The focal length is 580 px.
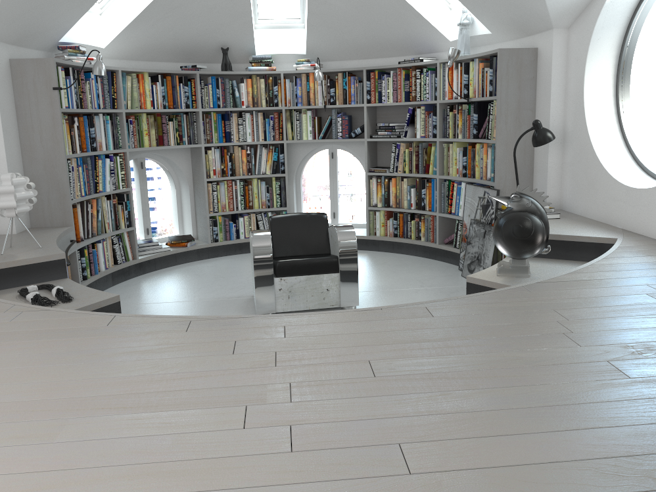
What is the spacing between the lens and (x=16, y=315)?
2.61m

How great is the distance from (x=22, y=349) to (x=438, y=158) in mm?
4557

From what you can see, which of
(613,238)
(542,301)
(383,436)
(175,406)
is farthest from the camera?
(613,238)

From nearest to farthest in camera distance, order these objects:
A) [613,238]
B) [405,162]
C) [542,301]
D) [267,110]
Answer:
[542,301] → [613,238] → [405,162] → [267,110]

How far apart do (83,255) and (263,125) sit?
99.3 inches

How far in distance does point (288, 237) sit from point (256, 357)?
2917 millimetres

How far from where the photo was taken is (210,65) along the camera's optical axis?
21.5ft

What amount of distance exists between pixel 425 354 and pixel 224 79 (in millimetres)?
5068

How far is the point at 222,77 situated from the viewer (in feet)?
21.7

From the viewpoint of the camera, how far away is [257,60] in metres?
6.44

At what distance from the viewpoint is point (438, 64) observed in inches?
226

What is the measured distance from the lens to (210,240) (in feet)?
21.5

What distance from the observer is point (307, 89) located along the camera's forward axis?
654cm

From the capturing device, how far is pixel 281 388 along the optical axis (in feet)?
5.99

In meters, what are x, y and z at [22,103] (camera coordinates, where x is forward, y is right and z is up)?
(4.66, -2.45, 1.15)

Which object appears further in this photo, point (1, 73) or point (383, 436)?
point (1, 73)

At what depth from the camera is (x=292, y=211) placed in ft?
23.4

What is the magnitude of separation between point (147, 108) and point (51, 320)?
3.83 metres

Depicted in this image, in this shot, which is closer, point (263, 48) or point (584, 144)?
point (584, 144)

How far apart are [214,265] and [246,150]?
1.36m

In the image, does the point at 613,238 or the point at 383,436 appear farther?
the point at 613,238

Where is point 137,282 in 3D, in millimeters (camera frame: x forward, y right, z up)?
(5715, -1859, -352)

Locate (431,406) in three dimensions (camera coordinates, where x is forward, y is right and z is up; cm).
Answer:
(168, 30, -46)
